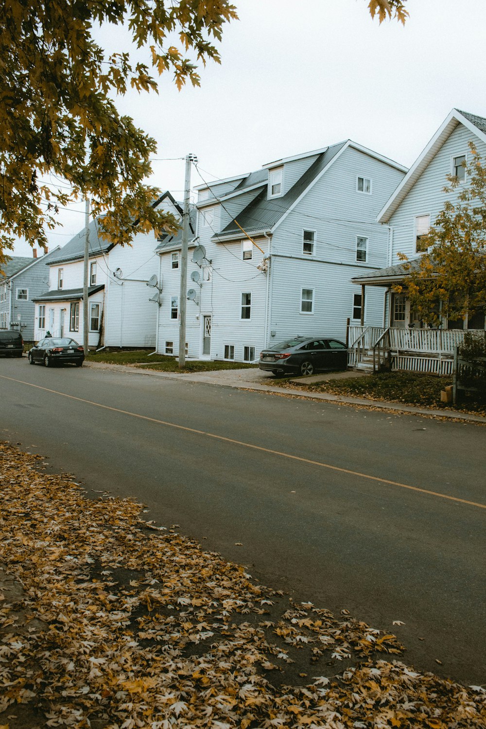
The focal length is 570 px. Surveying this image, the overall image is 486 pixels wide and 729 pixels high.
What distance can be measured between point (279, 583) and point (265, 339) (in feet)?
83.0

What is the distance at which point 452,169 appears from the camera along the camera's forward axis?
23031mm

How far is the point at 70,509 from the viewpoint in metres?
6.30

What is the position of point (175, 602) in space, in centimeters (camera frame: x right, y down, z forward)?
(-50, 176, 421)

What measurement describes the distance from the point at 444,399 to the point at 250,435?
830 cm

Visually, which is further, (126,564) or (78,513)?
(78,513)

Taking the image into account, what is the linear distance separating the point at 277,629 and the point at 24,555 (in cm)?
235

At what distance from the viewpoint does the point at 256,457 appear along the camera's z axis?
30.3ft

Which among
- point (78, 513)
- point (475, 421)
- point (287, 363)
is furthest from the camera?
point (287, 363)

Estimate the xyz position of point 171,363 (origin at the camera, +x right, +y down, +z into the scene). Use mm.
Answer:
(-3814, -39, 30406)

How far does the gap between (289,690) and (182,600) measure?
1.28 meters

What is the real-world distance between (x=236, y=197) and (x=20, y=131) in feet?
87.3

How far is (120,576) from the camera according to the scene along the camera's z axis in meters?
4.66

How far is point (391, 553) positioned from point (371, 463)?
3.80 m

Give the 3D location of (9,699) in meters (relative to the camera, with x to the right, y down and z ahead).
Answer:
(-1.19, 1.71, 2.89)

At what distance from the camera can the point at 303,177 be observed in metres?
31.4

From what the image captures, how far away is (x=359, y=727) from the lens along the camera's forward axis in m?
2.82

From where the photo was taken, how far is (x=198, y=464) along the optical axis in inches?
341

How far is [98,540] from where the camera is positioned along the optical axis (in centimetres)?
541

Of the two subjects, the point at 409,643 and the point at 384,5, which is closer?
the point at 409,643

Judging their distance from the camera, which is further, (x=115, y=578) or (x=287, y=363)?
(x=287, y=363)

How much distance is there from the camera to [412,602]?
14.4 ft

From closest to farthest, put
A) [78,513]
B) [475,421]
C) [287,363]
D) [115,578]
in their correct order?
[115,578] < [78,513] < [475,421] < [287,363]
